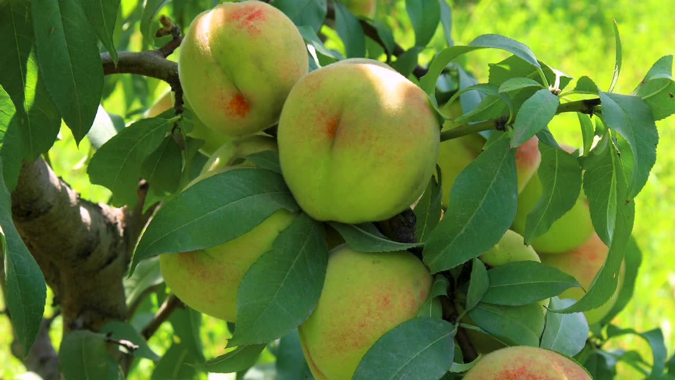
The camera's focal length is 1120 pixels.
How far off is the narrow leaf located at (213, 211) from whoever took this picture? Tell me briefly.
Close to 46.4 cm.
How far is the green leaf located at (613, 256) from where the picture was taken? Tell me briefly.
Estimated at 45.8 cm.
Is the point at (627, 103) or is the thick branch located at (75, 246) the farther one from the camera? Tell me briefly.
I'd go with the thick branch located at (75, 246).
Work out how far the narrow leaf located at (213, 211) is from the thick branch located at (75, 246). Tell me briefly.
About 20.8 cm apart.
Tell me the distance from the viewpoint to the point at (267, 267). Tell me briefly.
Roughly 45.9 cm from the viewpoint.
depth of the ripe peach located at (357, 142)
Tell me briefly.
About 45.6 cm from the camera.
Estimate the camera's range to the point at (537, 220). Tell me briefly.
I'd say 48.4 cm.
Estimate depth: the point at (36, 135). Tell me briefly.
Its depth is about 50.1 cm.
